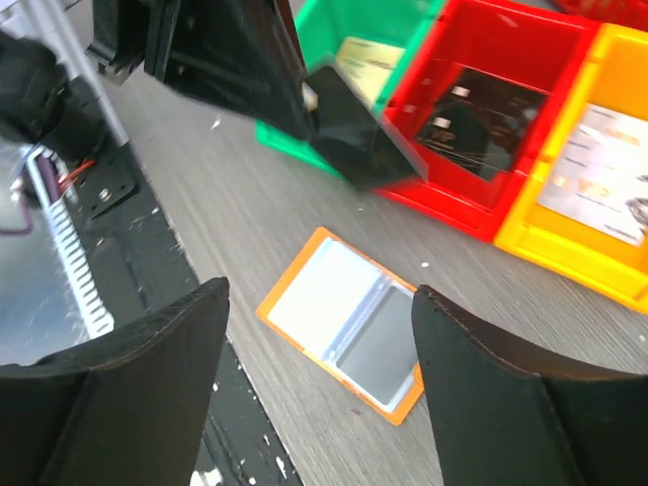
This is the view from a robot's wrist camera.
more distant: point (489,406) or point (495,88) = Point (495,88)
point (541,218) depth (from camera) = 33.9 centimetres
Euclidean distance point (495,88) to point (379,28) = 13.5 centimetres
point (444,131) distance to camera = 37.8 centimetres
